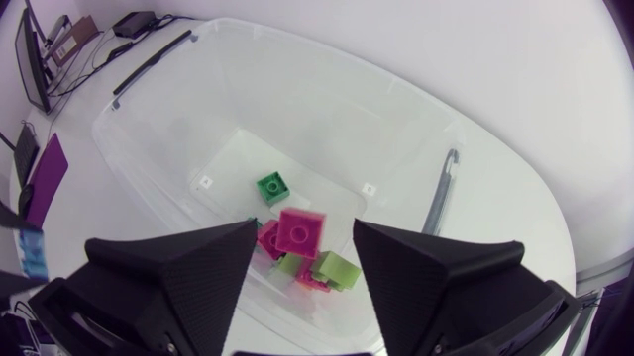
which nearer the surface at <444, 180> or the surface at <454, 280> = The surface at <454, 280>
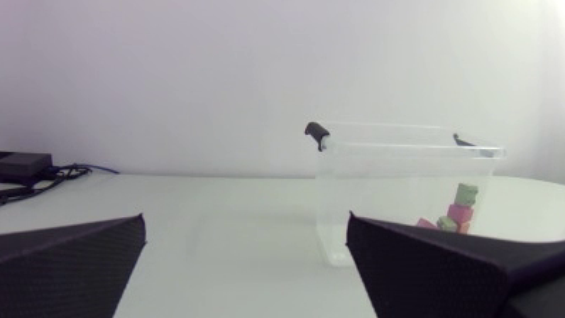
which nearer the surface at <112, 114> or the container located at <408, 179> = The container located at <408, 179>
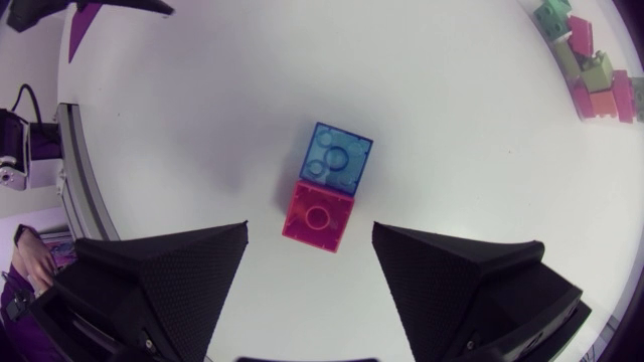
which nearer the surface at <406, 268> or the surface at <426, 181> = The surface at <406, 268>
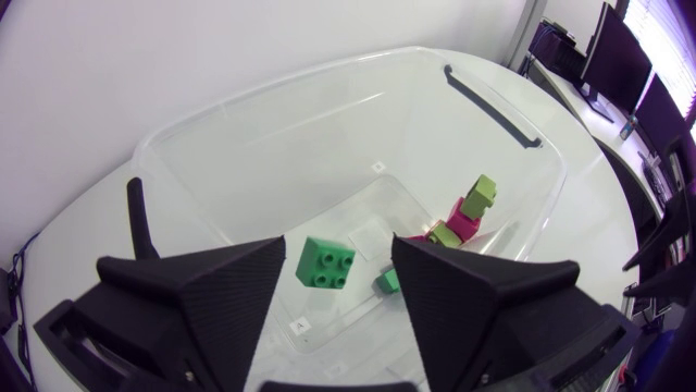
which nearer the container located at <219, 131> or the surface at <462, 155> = The container located at <219, 131>
